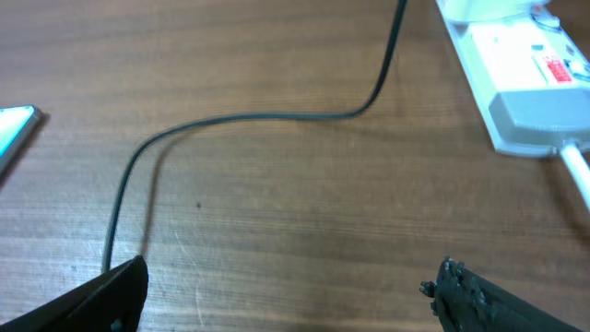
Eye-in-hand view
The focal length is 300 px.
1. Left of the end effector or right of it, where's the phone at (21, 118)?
left
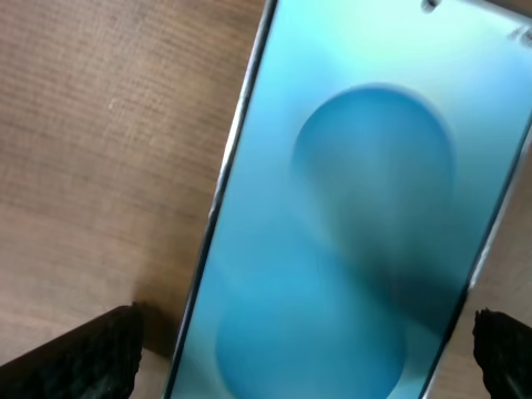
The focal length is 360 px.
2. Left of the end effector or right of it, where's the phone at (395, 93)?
right
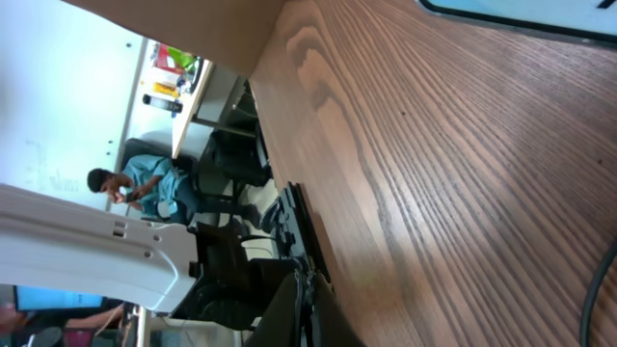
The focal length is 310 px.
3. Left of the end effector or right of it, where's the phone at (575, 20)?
right
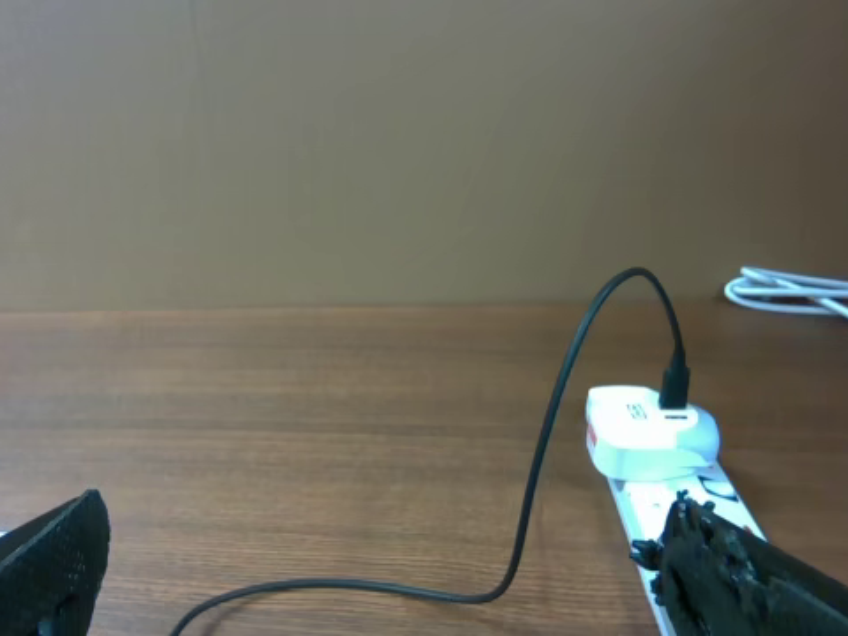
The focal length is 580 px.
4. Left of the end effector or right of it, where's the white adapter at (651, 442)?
right
